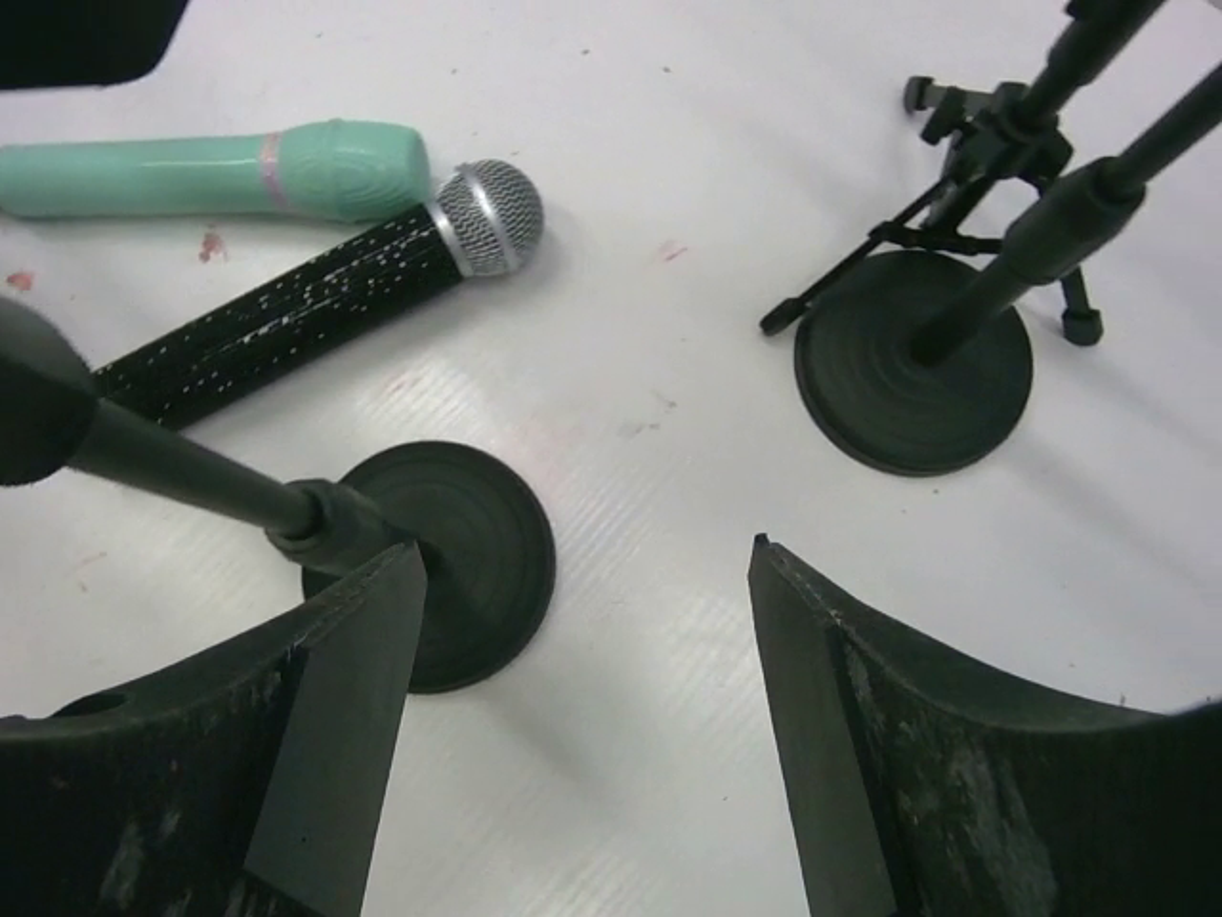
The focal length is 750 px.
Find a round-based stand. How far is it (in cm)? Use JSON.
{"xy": [909, 419], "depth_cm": 33.7}
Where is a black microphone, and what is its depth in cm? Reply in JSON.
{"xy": [482, 230], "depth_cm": 32.4}
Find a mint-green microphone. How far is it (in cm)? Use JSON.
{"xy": [333, 170], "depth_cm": 33.2}
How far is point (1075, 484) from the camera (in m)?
0.35
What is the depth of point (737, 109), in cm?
38.8
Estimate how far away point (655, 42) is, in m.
0.40
